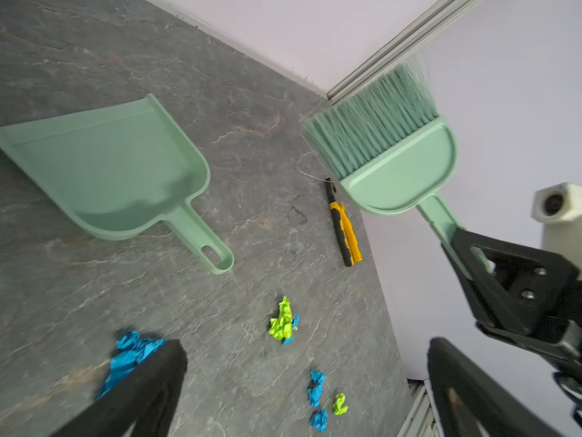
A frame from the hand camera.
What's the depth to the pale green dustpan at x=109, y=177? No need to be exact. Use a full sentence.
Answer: Judging by eye, the pale green dustpan at x=109, y=177 is 25 centimeters from the camera.
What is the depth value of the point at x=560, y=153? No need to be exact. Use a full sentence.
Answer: The point at x=560, y=153 lies at roughly 42 centimeters from the camera.
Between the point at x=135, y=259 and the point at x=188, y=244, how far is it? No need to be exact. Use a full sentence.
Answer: Between the point at x=188, y=244 and the point at x=135, y=259, the distance is 5 centimeters.
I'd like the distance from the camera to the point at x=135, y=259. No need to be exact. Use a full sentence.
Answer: The z-distance from the camera to the point at x=135, y=259 is 25 centimeters.
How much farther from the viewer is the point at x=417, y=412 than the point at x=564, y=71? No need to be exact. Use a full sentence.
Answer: The camera's distance to the point at x=417, y=412 is greater than its distance to the point at x=564, y=71 by 12 centimeters.
